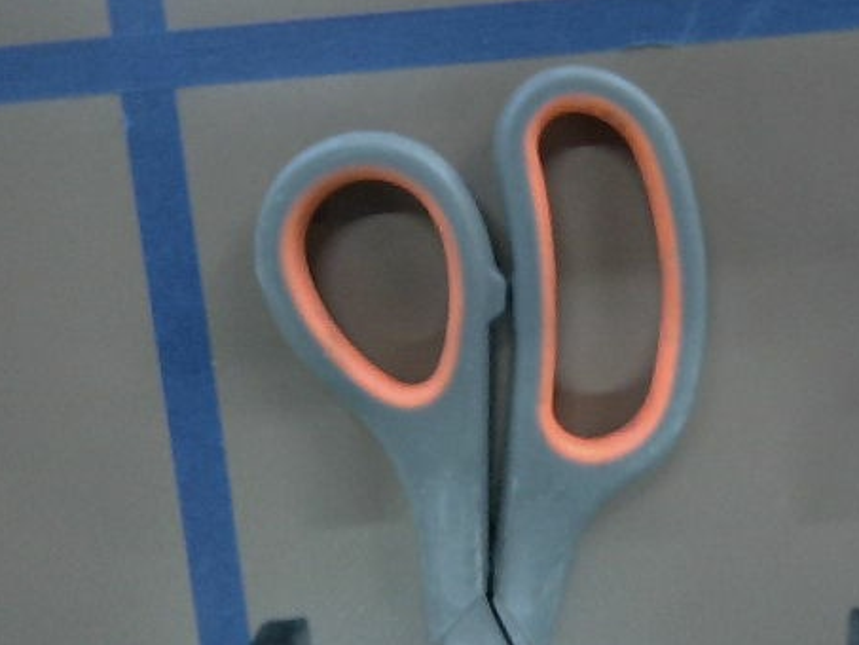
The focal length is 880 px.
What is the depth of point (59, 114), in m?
0.159
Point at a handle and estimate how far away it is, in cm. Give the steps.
Pixel: (566, 473)
Edge pixels: (516, 363), (698, 363)
Size in pixels = 698 - 516 = 182 px
Real size ~ 3.4 cm
Depth = focal length * real size / size in pixels = 880 * 3.4 / 182 = 16.4 cm
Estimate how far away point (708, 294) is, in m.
0.164
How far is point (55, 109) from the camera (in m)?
0.159
